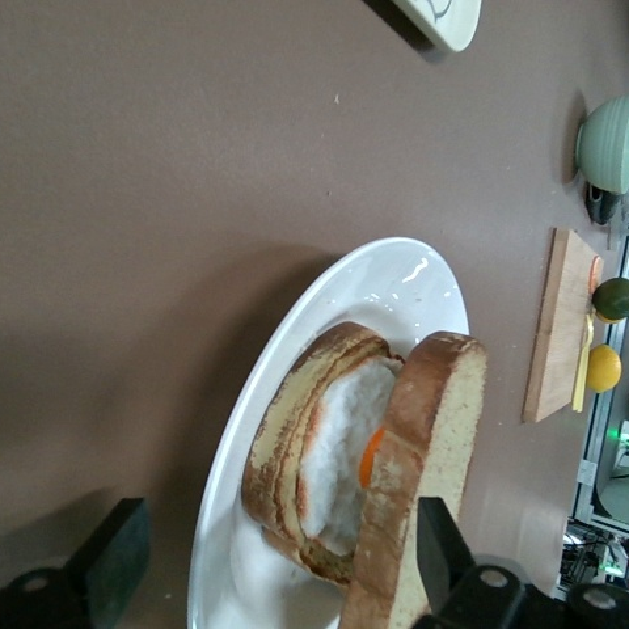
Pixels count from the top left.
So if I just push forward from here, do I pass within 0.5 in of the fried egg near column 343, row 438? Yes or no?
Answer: No
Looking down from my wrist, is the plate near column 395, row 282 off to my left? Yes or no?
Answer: No
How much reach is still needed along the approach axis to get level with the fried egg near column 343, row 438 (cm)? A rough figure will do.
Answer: 4 cm
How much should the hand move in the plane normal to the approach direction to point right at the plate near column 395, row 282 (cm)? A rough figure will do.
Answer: 5 cm right, 7 cm up
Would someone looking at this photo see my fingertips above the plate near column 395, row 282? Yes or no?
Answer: No
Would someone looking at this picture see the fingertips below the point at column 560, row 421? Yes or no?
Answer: Yes
